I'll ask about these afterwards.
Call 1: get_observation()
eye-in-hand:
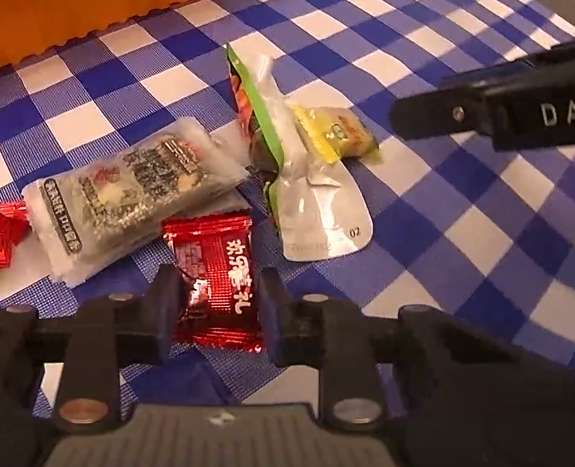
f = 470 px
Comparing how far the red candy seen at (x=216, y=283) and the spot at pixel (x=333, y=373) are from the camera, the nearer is the spot at pixel (x=333, y=373).
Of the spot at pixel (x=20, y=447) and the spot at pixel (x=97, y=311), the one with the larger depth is the spot at pixel (x=97, y=311).
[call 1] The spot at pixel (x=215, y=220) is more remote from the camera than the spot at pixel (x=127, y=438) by 11cm.
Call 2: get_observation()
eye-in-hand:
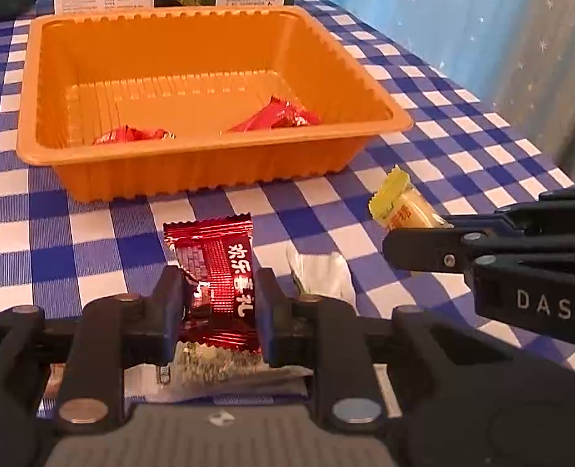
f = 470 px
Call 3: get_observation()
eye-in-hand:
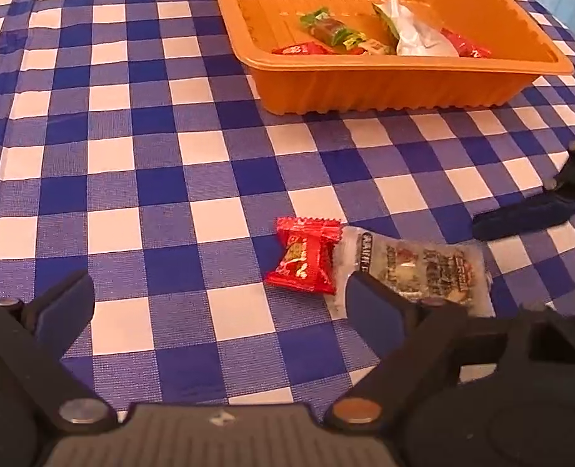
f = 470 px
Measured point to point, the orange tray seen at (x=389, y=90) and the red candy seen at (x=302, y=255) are 14cm apart.
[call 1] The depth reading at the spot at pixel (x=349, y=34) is 28cm.
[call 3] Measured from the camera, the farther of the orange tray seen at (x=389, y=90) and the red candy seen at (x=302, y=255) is the orange tray.
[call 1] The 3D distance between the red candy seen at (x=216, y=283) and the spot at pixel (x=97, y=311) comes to 6cm.
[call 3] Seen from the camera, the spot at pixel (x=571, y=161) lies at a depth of 21cm.
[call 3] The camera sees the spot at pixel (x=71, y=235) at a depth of 23cm.
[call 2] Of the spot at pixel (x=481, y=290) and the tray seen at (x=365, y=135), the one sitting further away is the tray seen at (x=365, y=135).
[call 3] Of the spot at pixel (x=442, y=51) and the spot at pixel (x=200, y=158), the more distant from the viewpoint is the spot at pixel (x=442, y=51).
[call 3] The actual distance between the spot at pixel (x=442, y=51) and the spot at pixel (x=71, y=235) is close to 30cm.
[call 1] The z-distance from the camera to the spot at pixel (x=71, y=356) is 7cm.
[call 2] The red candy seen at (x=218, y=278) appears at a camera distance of 16cm.
